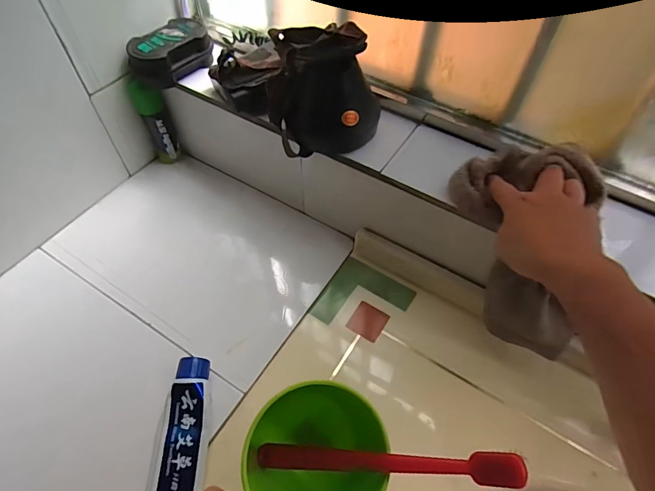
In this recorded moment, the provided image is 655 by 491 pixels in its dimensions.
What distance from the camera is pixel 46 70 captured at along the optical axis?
46.4 cm

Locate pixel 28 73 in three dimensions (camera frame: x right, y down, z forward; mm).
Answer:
(-329, -189, 455)

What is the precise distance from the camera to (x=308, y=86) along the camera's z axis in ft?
1.381

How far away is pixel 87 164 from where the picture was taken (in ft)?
1.872

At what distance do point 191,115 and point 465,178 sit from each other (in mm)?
400

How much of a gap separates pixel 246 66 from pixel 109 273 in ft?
1.033

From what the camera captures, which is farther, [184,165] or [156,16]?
[184,165]

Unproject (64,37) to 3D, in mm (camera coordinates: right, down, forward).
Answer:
(-290, -230, 457)

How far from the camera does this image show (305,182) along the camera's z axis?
0.545 m

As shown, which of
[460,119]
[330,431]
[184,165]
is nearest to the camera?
[330,431]

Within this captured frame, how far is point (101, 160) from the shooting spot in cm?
57.5

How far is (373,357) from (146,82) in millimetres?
448

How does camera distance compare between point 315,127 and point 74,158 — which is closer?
point 315,127

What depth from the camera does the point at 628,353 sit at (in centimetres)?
22.9

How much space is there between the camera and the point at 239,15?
1.906 feet

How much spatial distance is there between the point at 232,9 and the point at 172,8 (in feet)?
0.258

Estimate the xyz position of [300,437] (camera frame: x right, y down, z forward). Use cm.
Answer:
(-2.0, 14.0, 29.9)

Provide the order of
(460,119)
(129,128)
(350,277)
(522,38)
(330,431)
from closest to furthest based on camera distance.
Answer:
(330,431)
(522,38)
(460,119)
(350,277)
(129,128)

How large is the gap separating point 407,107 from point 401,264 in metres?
0.186

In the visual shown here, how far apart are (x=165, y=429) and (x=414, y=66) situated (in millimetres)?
459

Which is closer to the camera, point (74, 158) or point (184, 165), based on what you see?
point (74, 158)

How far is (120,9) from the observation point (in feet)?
1.611

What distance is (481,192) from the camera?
1.287ft
